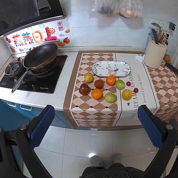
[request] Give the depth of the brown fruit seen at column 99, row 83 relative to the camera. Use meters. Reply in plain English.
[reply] Around 0.600 metres.
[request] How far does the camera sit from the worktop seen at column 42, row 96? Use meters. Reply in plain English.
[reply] I'd estimate 0.597 metres.
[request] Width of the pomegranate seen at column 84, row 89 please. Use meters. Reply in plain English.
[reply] 0.059 metres
